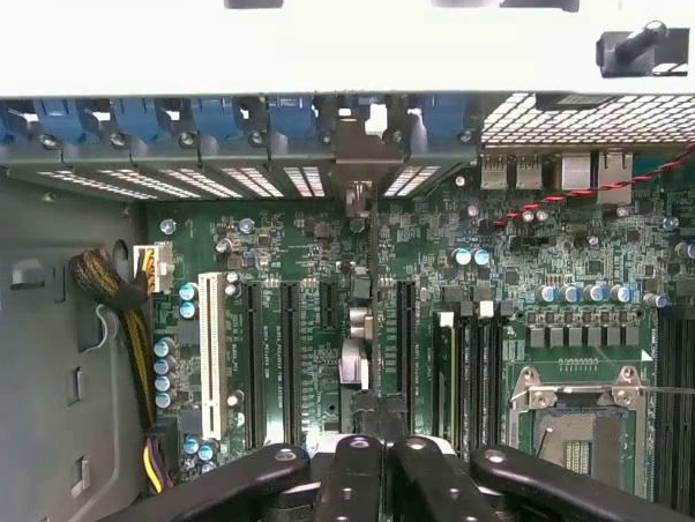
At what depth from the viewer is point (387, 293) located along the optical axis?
9.65 inches

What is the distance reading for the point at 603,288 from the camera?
0.801 ft

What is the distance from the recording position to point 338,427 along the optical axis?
247 mm

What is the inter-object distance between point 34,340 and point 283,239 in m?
0.121

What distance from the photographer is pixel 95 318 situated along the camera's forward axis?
204 millimetres

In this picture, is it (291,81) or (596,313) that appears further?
(596,313)

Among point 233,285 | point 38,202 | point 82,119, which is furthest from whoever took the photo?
point 233,285

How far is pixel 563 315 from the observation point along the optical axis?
0.811ft

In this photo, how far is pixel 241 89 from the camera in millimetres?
93

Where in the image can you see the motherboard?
[442,252]

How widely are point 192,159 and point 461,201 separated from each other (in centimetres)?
15.2

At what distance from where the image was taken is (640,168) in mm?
237

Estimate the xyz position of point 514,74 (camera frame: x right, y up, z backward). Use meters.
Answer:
(0.035, 0.039, -0.094)

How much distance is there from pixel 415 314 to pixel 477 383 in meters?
0.053

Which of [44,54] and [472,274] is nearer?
[44,54]

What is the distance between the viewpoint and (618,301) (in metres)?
0.248

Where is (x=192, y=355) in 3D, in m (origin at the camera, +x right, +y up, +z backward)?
(-0.084, -0.051, -0.244)

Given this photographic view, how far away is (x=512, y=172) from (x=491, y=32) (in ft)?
0.493
